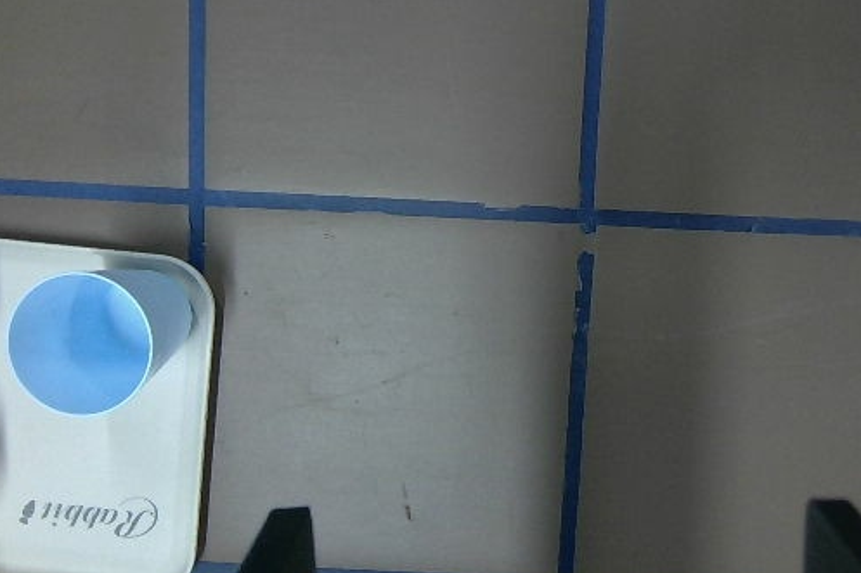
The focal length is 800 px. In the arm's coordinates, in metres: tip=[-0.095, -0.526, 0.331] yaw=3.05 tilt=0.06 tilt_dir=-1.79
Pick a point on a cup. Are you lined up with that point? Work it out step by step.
Cup: at (94, 333)
Where the gripper would land: (514, 295)
Offset right in the picture ≈ -0.251 m
Offset up in the picture ≈ -0.015 m
Picture right, in the arm's axes = (cos(yaw), sin(yaw)) = (cos(3.05), sin(3.05)) = (-0.996, 0.091)
Picture up, in the arm's axes = (-sin(yaw), cos(yaw)) = (-0.091, -0.996)
Move = offset right × picture right + offset up × picture up = -0.251 × (-0.996, 0.091) + (-0.015) × (-0.091, -0.996) = (0.251, -0.008) m
Goal = tip + move = (-0.095, -0.526) + (0.251, -0.008) = (0.156, -0.534) m
Length of the move = √(0.251² + (-0.008)²) = 0.251 m
Lined up (within 0.02 m)? 0.251 ≥ 0.02, so no
